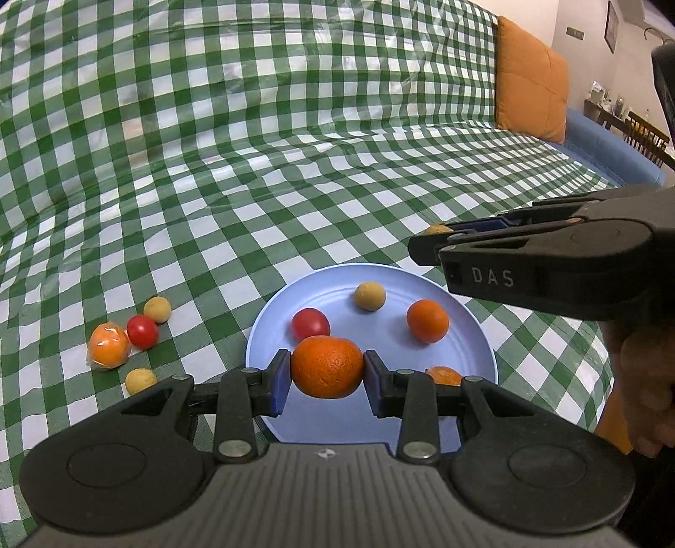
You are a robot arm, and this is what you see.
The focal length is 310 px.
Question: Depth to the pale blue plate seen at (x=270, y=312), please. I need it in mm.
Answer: The depth is 255 mm.

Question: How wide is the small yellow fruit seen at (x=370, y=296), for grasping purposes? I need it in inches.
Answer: About 1.2 in.

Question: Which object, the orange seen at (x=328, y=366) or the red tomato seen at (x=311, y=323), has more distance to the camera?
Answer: I'd go with the red tomato.

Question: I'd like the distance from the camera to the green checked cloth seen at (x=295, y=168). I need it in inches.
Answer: It's 18.2 in away.

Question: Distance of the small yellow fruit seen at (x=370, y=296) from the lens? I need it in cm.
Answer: The depth is 27.8 cm.

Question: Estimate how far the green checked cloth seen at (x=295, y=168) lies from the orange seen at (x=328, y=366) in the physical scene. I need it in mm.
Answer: Looks like 396 mm.

